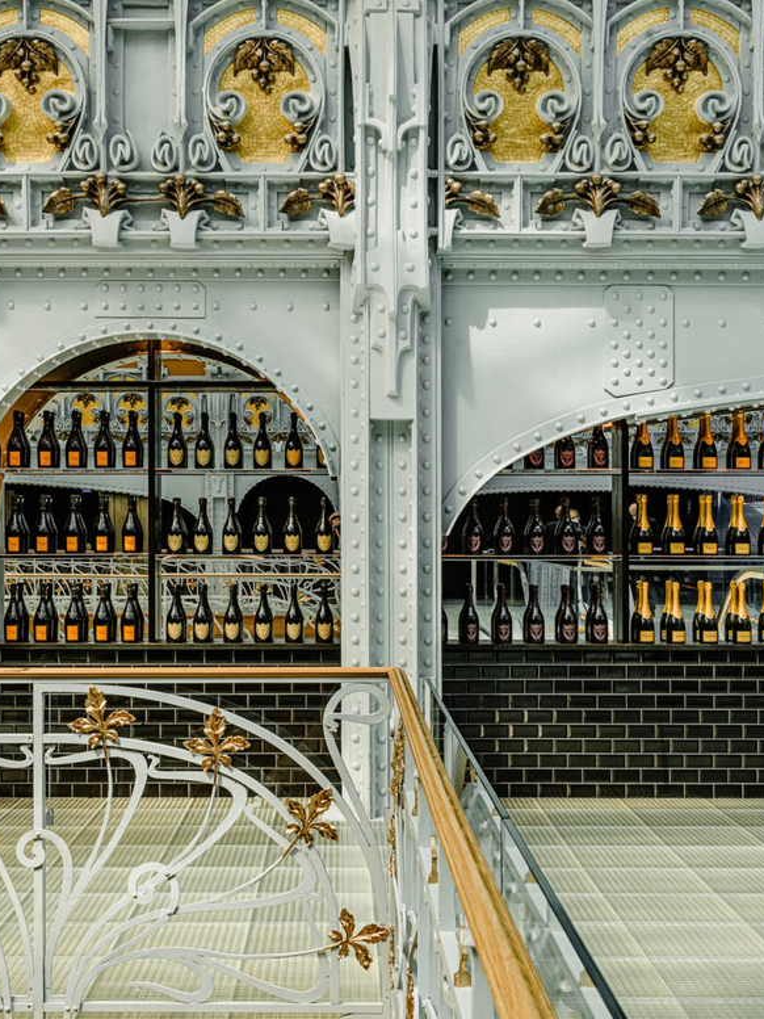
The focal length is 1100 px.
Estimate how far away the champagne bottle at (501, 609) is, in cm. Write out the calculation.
Endpoints: (500, 582), (500, 644)
Real size ≈ 34.0 cm
Size in pixels = 644 − 582 = 62 px
Depth = focal length × real size ÷ size in pixels = 1100 × 34.0 ÷ 62 = 603.2 cm
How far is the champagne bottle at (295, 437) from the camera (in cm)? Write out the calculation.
Endpoints: (294, 412), (294, 469)
Real size ≈ 32.3 cm
Size in pixels = 469 − 412 = 57 px
Depth = focal length × real size ÷ size in pixels = 1100 × 32.3 ÷ 57 = 623.3 cm
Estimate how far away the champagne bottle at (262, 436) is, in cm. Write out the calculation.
Endpoints: (262, 411), (262, 468)
Real size ≈ 32.4 cm
Size in pixels = 468 − 411 = 57 px
Depth = focal length × real size ÷ size in pixels = 1100 × 32.4 ÷ 57 = 625.3 cm
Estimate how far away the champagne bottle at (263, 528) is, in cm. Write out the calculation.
Endpoints: (260, 495), (262, 553)
Real size ≈ 33.2 cm
Size in pixels = √((262 − 260)² + (553 − 495)²) = 58 px
Depth = focal length × real size ÷ size in pixels = 1100 × 33.2 ÷ 58 = 629.7 cm
